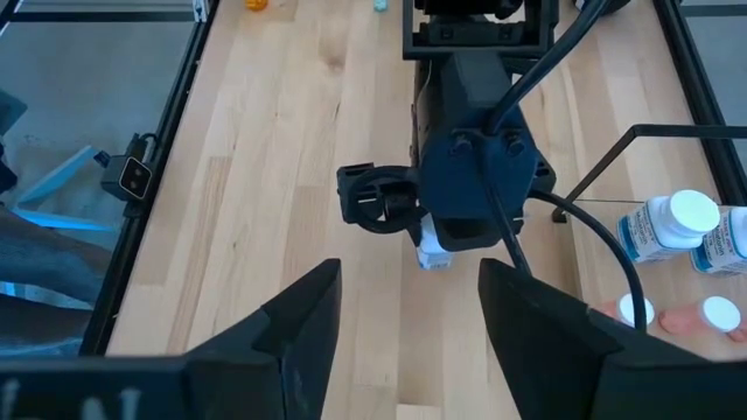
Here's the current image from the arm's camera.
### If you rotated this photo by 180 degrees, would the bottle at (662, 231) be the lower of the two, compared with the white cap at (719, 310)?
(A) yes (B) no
A

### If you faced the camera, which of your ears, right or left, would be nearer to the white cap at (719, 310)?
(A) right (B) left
B

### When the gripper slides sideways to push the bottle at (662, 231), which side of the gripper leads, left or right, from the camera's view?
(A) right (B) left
A

